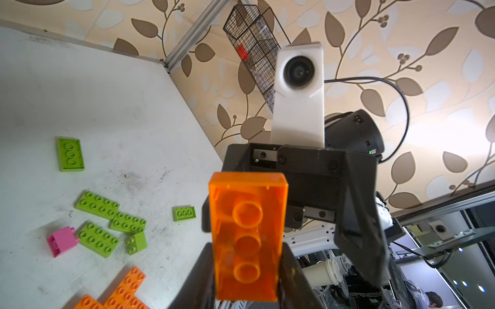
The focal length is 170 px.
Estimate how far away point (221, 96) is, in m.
0.774
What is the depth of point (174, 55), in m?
0.757
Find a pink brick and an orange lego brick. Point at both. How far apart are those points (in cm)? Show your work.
Pink brick: pixel (62, 240), depth ≈ 26.0 cm
Orange lego brick: pixel (247, 235), depth ≈ 7.6 cm
Difference in the image plane ≈ 29.2 cm
Depth difference = 26.0 - 7.6 = 18.4 cm
Total distance = √(difference in the image plane² + depth difference²) = √(29.2² + 18.4²) = 34.5 cm
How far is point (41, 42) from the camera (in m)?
0.391
